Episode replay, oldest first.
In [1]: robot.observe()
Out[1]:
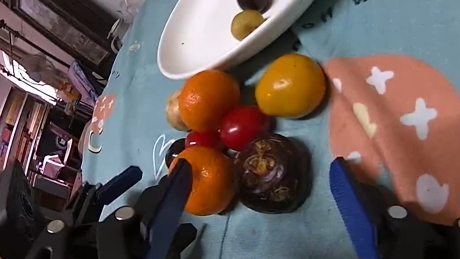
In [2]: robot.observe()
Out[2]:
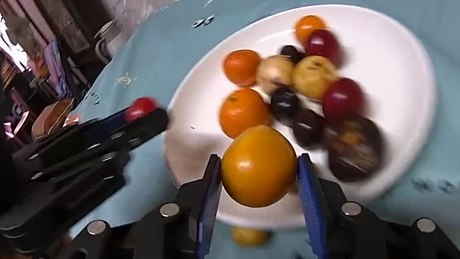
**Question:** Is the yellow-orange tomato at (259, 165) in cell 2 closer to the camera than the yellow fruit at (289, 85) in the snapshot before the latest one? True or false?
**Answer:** True.

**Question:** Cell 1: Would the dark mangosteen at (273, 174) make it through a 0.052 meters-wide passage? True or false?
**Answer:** True.

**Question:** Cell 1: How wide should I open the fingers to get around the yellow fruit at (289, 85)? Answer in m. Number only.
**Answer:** 0.038

